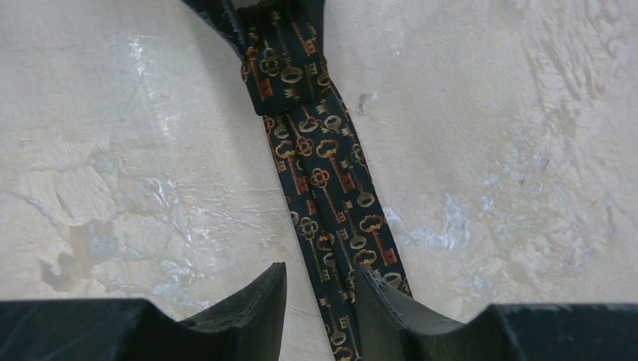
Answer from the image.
Please report the distance between the lens and the spot at pixel (590,268). Round it. Tell me briefly.
Roughly 19 centimeters from the viewpoint.
How much farther away does the spot at pixel (335,277) sit than the spot at pixel (113,343)? Round it. Tell me briefly.
Around 15 centimeters, I think.
The spot at pixel (95,46) — depth? Round it. Tell me briefly.
I'd estimate 18 centimeters.
